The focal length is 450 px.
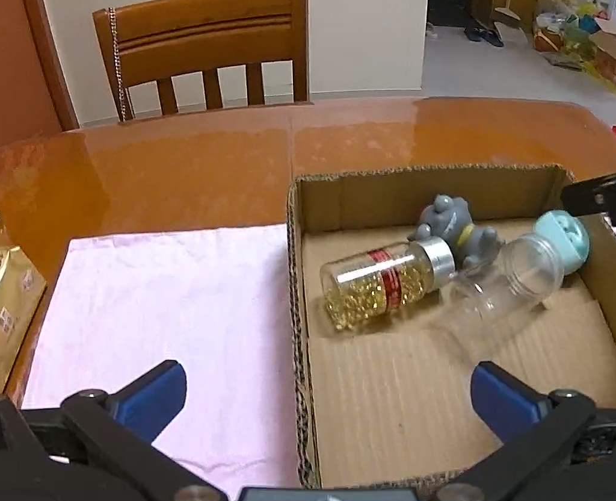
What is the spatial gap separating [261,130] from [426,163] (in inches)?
8.18

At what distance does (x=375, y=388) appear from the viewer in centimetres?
28.2

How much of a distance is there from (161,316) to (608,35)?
10.891ft

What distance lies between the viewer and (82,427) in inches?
3.12

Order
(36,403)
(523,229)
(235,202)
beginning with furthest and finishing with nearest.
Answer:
(235,202) > (523,229) > (36,403)

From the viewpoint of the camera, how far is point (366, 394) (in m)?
0.280

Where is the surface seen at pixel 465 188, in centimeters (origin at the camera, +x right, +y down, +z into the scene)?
(13.7, -5.4, 37.1)

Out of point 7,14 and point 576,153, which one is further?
point 7,14

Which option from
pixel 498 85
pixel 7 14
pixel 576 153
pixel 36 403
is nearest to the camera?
pixel 36 403

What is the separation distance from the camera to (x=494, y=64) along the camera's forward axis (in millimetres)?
2589

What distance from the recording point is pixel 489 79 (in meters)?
2.409

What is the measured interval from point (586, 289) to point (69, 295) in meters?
0.458

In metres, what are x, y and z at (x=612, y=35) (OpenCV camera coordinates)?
(2.107, -1.533, 2.337)

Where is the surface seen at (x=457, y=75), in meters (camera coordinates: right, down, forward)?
(0.878, -1.046, 2.419)

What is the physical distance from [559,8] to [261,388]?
12.491ft

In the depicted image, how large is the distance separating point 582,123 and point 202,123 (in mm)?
549

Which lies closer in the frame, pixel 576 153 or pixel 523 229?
pixel 523 229

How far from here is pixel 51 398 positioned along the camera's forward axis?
11.62 inches

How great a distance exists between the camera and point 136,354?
32.4 centimetres

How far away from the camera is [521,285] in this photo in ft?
0.983

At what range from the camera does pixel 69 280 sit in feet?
1.249

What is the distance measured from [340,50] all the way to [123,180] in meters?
1.739

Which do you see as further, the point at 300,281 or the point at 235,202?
the point at 235,202
